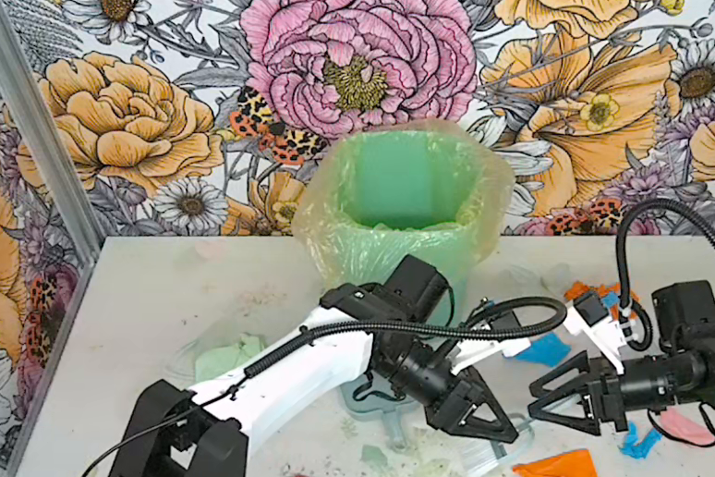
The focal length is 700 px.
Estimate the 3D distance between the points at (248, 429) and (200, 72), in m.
0.672
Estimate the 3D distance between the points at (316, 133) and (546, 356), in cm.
49.6
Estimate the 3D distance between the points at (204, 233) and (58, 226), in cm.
23.5
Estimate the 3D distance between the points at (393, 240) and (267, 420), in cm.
38.4
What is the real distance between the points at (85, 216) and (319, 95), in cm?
45.8
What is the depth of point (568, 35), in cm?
98.5
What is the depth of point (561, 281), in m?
1.188
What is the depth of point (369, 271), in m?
0.876
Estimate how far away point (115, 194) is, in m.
1.186
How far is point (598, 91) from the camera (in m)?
1.053
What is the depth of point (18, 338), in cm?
102.8
